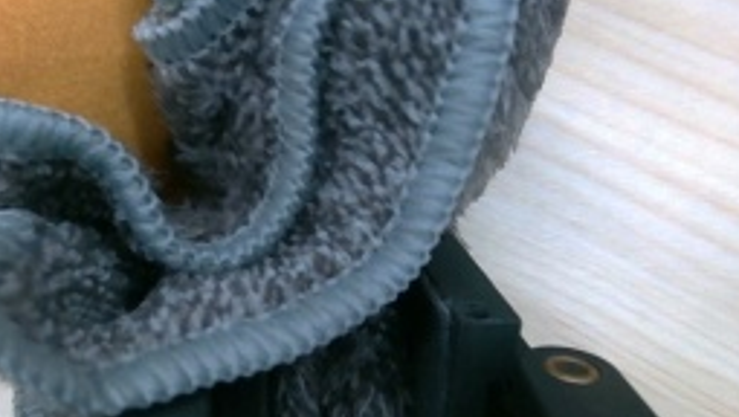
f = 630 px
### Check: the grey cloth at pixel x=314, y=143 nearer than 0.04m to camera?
no

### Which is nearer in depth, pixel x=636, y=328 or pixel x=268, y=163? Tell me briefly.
Going with pixel x=268, y=163.

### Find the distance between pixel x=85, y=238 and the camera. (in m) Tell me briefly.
Depth: 0.072m.

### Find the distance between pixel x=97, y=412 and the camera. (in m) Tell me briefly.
0.060m, roughly.

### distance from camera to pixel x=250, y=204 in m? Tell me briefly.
Estimated at 0.078m.

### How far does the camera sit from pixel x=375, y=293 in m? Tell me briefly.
Looks like 0.073m.

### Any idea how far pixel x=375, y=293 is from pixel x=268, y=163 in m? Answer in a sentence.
I get 0.021m.

